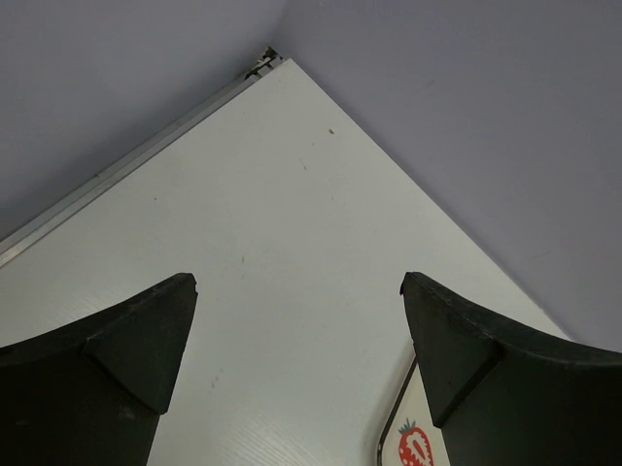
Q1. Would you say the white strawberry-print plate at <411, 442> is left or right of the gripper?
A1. Right.

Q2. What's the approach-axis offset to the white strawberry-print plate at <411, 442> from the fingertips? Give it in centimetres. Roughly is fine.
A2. 1 centimetre.

